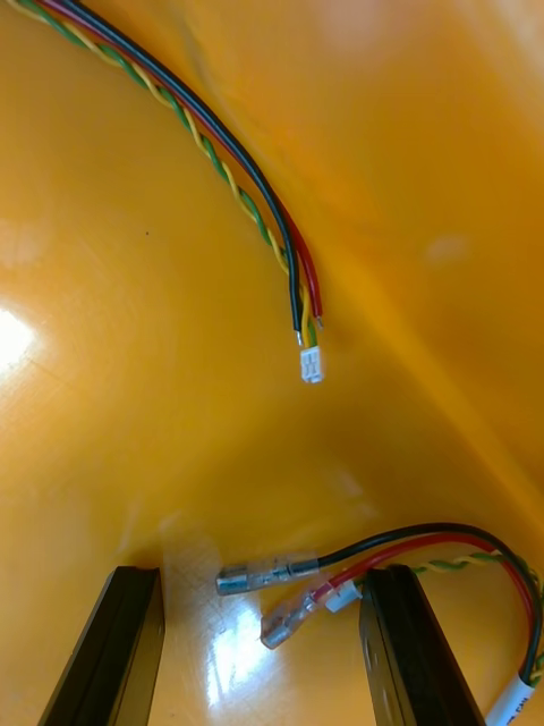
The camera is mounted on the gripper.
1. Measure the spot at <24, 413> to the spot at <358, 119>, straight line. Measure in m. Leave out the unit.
0.09
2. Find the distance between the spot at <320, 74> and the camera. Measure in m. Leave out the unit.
0.08
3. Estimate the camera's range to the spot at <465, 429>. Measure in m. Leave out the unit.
0.10
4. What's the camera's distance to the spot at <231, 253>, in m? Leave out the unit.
0.09
